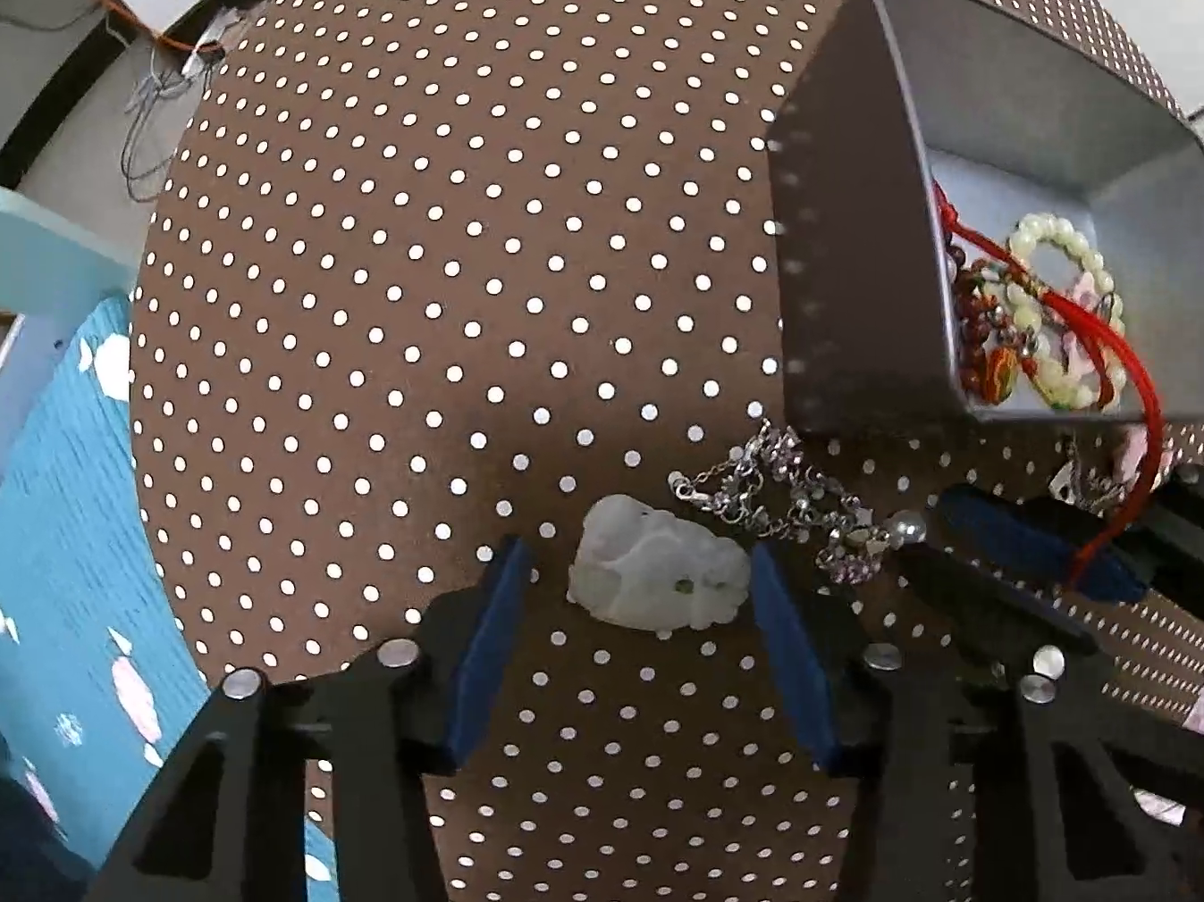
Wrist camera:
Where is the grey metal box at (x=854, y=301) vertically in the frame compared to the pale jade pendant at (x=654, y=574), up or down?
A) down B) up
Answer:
B) up
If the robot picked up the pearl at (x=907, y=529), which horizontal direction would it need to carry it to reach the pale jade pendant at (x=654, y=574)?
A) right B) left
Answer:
B) left
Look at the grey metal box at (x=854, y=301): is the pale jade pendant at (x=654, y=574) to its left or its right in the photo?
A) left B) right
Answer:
A) left
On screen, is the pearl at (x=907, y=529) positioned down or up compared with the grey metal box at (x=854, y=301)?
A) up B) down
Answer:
B) down
